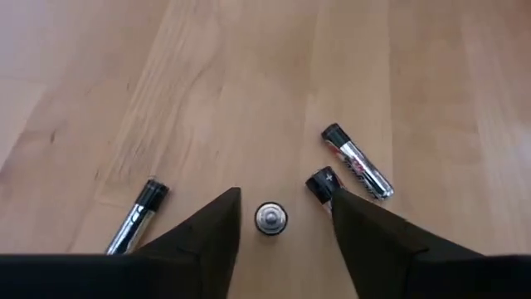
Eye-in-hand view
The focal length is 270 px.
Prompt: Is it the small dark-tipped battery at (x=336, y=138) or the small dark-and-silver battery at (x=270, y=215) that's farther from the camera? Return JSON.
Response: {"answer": "small dark-tipped battery"}

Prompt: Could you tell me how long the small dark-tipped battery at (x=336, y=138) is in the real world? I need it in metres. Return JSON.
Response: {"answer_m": 0.04}

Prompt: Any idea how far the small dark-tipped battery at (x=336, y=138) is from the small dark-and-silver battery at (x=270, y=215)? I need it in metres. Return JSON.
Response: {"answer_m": 0.06}

